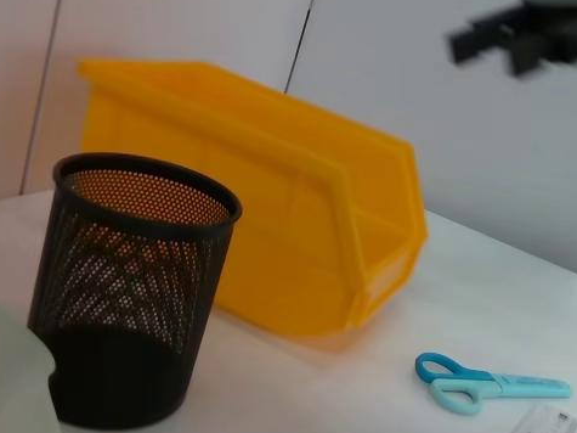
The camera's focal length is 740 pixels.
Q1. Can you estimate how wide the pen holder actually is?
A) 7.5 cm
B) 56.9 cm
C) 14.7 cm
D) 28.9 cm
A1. A)

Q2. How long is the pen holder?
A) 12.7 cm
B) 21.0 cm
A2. A)

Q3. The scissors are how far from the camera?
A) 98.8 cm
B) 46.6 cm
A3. B)

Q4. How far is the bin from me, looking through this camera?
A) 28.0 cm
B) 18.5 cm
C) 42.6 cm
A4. C)

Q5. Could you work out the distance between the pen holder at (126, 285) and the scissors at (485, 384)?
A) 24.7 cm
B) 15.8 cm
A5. A)

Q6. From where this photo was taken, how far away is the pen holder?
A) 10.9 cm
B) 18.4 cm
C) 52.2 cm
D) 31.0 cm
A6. D)

